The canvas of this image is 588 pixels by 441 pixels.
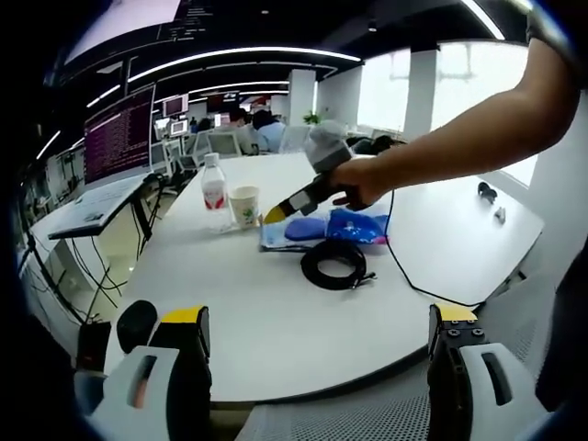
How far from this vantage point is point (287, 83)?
196.76 inches

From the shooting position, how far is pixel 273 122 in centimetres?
201.9

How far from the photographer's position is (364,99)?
381.7 centimetres

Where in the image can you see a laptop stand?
[92, 197]

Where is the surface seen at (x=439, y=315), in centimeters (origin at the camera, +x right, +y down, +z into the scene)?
(7.1, 5.0, 8.4)

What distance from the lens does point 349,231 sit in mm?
394

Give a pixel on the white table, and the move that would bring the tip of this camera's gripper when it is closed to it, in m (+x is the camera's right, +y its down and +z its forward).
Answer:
(276, 322), offset (-0.048, 0.082, 0.120)

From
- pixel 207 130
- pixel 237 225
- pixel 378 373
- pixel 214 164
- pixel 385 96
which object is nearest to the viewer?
pixel 378 373

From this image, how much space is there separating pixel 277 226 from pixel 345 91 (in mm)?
5505

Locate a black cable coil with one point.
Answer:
[333,262]

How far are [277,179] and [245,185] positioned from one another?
0.126 metres

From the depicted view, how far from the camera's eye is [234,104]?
2632 millimetres

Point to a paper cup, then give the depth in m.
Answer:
(244, 205), 0.397 m

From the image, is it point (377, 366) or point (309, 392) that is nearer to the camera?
point (309, 392)

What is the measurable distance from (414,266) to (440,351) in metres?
0.323

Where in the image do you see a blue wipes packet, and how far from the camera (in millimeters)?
(323,228), 431 millimeters

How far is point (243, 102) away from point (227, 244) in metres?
6.521

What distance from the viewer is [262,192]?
2.037ft

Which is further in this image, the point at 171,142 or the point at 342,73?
the point at 342,73

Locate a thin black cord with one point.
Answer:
(408, 280)

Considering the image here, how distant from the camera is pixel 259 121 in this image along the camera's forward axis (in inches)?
78.24

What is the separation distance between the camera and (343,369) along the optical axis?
187 mm

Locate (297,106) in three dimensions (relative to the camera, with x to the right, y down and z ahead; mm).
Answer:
(-452, -3519, 4914)
